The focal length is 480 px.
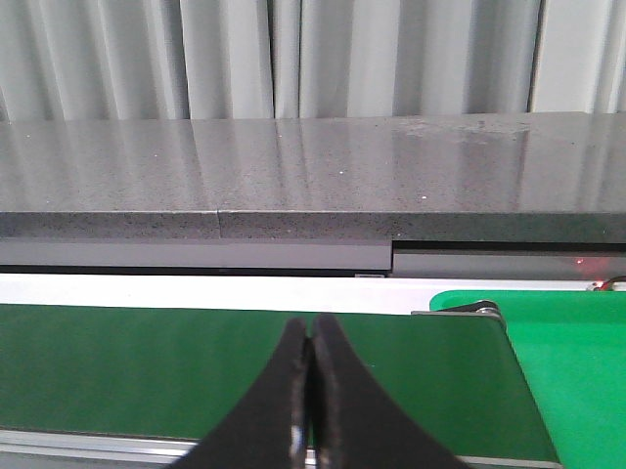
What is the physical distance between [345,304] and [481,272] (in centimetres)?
18.8

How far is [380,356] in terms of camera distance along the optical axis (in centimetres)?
37.8

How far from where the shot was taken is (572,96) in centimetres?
109.7

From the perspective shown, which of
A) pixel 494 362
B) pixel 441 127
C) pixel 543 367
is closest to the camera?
pixel 494 362

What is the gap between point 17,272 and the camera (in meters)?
0.689

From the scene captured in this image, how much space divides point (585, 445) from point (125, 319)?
1.283 feet

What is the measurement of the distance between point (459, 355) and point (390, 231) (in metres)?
0.243

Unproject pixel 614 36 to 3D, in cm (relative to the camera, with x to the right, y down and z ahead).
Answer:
(64.6, -39.6, 102.7)

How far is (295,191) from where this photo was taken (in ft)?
2.211

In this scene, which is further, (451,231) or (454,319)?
(451,231)

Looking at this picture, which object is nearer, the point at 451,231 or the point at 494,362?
the point at 494,362

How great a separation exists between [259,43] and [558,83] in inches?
26.73

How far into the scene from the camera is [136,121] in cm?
119.9

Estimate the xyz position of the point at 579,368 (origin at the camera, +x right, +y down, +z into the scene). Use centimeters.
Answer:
(25.0, 13.5, 45.1)

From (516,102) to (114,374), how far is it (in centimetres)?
105.7

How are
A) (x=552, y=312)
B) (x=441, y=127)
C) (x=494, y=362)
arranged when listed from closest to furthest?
(x=494, y=362)
(x=552, y=312)
(x=441, y=127)

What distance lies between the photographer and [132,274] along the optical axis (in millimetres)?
672

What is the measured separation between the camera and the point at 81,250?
0.655 metres

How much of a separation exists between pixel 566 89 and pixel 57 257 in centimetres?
107.6

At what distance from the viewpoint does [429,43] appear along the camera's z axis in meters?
1.103

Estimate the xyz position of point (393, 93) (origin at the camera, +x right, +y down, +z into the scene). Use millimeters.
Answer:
(192, -297, 1104)

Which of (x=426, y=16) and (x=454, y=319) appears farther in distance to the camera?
(x=426, y=16)

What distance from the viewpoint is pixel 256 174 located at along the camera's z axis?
75.4 cm
